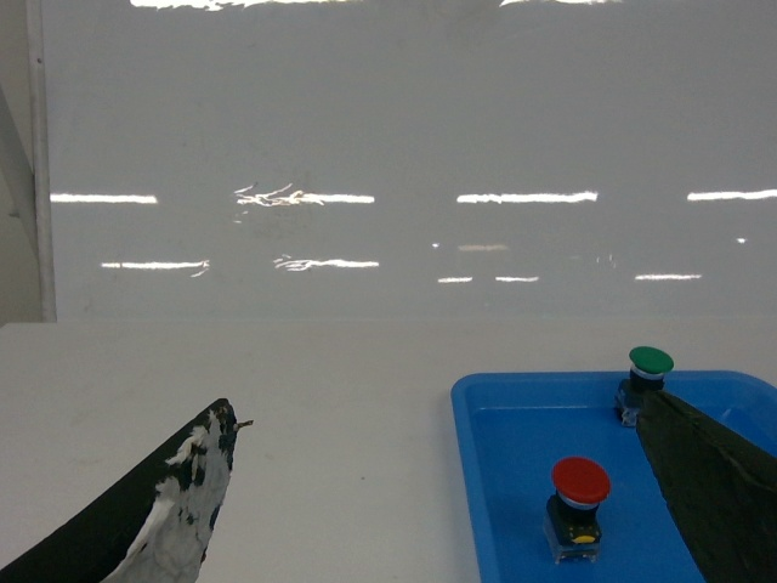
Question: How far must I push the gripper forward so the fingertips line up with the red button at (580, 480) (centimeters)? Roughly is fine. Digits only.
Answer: 15

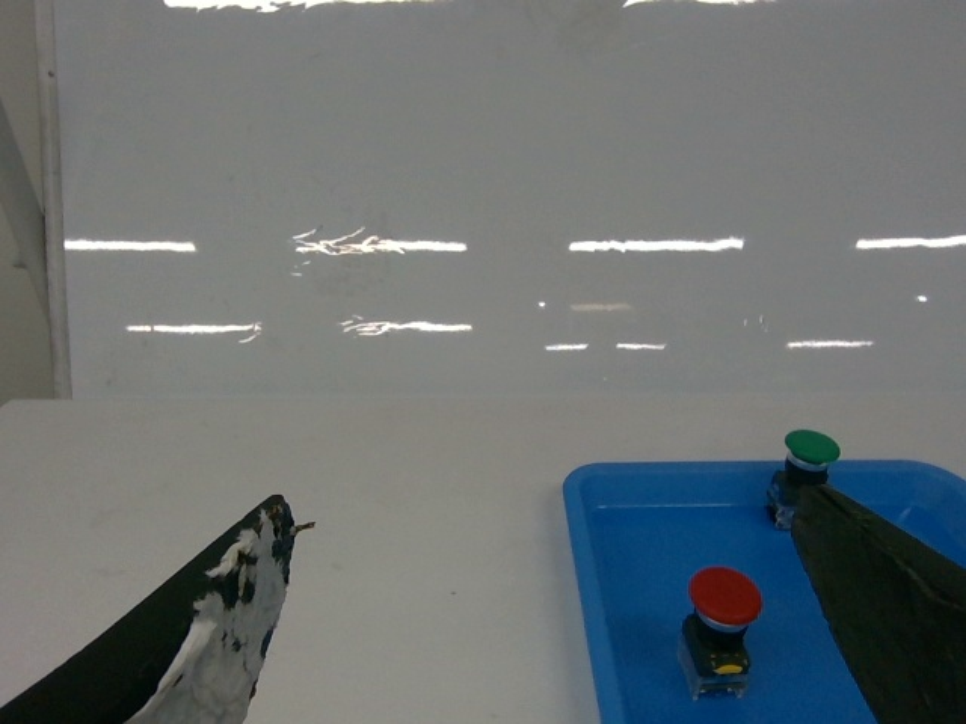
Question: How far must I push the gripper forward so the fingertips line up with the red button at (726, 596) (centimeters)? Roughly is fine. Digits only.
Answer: 15

